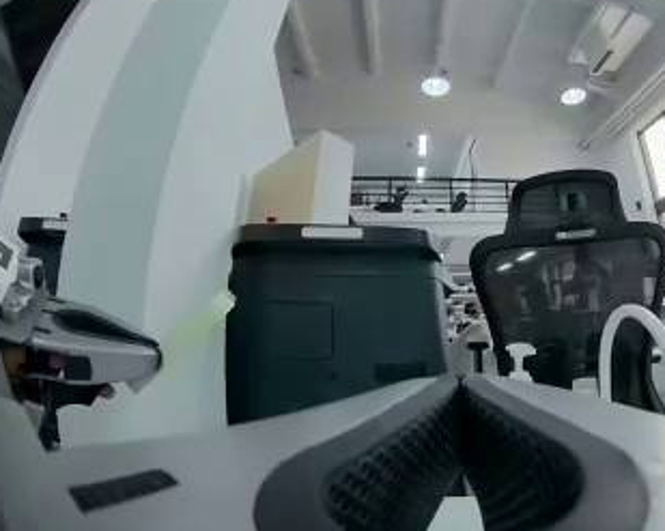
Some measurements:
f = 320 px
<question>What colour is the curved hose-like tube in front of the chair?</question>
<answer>White</answer>
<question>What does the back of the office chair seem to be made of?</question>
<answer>It seems to be made of a see-through mesh fabric.</answer>
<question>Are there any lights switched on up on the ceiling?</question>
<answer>Yes, several ceiling lights are glowing.</answer>
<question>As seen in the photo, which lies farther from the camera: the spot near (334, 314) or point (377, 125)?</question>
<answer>point (377, 125)</answer>
